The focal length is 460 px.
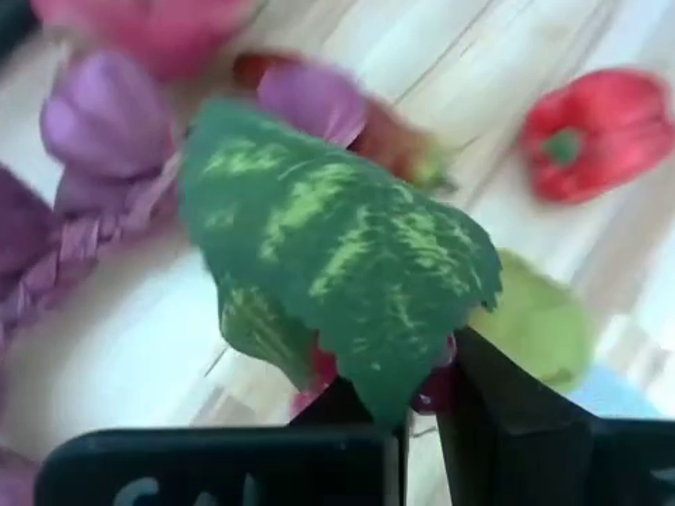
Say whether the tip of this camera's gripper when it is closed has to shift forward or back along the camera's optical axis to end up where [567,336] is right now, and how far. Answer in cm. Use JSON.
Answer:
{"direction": "forward", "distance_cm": 10.1}

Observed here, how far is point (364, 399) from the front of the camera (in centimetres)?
6.5

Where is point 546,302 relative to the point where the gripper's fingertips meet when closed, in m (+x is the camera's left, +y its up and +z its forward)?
(-0.083, -0.004, 0.106)

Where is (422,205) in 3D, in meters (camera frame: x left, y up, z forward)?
(-0.016, 0.009, 0.082)

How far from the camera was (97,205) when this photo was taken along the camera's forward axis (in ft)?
0.63

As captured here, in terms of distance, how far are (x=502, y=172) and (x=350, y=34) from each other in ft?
0.40

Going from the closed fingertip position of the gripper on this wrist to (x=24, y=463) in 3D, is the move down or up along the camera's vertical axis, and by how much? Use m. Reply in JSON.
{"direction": "down", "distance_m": 0.074}

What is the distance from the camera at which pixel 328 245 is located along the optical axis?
0.08 metres

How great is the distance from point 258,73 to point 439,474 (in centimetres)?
24.7

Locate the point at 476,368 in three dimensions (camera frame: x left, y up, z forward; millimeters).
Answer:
(-23, -19, 74)

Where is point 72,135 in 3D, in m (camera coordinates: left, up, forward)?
(0.099, 0.044, 0.179)

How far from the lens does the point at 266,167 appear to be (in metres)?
0.09

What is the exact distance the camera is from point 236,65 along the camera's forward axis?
0.866 ft

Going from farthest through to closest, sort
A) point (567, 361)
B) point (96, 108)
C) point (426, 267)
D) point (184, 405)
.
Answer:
point (184, 405) > point (567, 361) > point (96, 108) > point (426, 267)

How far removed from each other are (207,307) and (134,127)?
0.327 feet

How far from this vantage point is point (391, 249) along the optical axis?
7.6 centimetres

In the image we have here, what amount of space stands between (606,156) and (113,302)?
264 millimetres

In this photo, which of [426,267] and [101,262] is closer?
[426,267]

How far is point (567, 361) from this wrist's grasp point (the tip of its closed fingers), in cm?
13.9

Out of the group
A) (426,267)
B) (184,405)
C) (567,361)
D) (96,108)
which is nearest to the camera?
(426,267)

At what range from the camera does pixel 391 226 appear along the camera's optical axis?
0.254 ft

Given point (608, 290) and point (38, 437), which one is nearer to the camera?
point (38, 437)

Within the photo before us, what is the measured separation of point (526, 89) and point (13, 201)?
27.4 centimetres

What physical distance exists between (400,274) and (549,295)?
0.17 metres

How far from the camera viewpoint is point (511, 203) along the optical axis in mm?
269

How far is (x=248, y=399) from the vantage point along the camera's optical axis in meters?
0.24
